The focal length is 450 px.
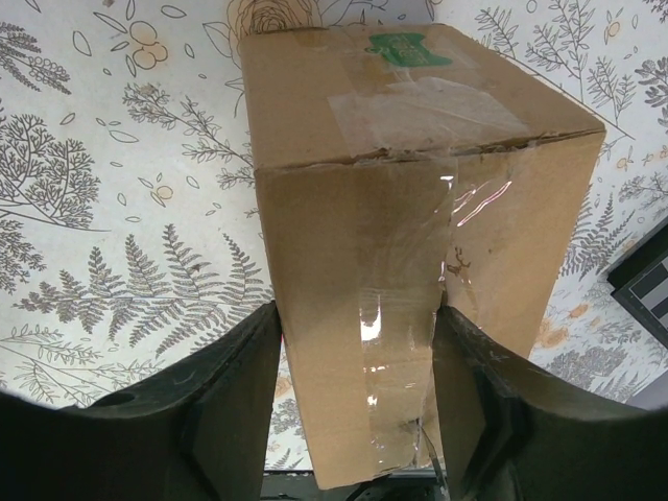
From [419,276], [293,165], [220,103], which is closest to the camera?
[293,165]

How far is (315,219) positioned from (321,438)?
0.11m

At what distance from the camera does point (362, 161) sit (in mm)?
103

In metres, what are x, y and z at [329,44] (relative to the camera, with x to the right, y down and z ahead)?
(-0.002, -0.082, 0.180)

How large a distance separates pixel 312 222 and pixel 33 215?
0.552 feet

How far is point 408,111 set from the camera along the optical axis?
123 mm

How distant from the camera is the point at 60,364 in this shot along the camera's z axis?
273 millimetres

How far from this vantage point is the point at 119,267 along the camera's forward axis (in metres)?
0.24

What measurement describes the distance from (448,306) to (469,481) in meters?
0.06

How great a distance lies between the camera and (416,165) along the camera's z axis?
10.7 centimetres

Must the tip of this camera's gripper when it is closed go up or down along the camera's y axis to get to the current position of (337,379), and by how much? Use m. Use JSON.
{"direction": "down", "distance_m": 0.024}

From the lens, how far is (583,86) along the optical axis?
25.9cm

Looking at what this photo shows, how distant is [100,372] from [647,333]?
0.58 metres

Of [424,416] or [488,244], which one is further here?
[424,416]

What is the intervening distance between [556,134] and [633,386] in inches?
26.50

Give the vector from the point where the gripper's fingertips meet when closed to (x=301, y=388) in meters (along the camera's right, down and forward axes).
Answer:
(-0.020, 0.027, 0.005)

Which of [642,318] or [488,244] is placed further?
[642,318]

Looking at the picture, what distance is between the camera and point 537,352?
45.4 centimetres

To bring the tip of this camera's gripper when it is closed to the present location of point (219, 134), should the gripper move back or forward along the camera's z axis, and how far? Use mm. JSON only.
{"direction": "forward", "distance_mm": 67}

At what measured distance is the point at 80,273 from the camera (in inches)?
9.45

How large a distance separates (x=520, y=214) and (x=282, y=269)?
6.9 centimetres

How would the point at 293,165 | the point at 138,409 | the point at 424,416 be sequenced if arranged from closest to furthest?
the point at 138,409, the point at 293,165, the point at 424,416

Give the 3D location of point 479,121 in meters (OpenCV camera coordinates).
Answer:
(0.039, -0.035, 0.118)

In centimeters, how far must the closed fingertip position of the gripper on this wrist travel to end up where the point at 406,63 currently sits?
9.0

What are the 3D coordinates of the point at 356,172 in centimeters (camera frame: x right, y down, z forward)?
(0.5, -1.8, 10.4)

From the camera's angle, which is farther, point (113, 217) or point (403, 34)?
point (113, 217)

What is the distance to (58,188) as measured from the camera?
0.21m
